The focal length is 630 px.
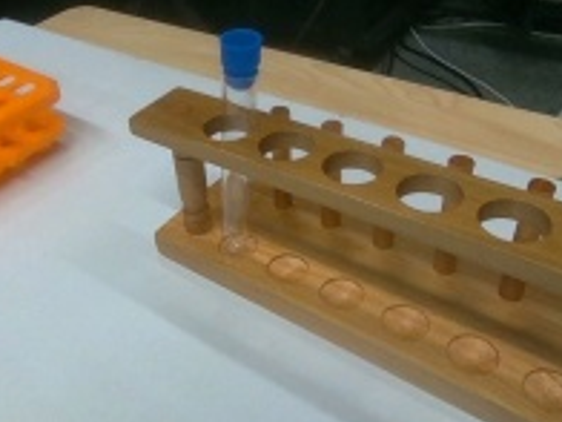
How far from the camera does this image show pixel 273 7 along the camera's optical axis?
5.411 ft

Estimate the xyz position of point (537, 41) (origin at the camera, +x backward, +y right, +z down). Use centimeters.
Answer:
(-187.9, 72.8, -48.4)

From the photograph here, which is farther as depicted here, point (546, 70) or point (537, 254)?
point (546, 70)

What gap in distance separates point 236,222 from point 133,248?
0.072m

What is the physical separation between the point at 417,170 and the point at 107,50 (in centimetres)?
38.9

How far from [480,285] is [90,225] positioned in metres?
0.212

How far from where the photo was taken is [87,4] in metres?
1.539

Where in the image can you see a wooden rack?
(408, 254)

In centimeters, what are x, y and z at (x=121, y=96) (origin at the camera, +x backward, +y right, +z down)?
(-47.3, -12.3, -8.9)

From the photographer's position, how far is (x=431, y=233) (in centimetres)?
21.7

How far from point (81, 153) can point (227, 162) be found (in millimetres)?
195

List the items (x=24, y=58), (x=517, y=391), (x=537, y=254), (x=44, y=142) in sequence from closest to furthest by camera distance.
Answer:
1. (x=537, y=254)
2. (x=517, y=391)
3. (x=44, y=142)
4. (x=24, y=58)

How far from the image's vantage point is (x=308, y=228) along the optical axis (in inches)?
12.67

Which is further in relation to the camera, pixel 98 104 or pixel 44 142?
pixel 98 104

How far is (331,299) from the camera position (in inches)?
11.18

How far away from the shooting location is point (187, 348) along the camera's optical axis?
283 mm

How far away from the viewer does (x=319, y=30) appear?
170.2 cm

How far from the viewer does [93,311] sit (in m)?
0.303
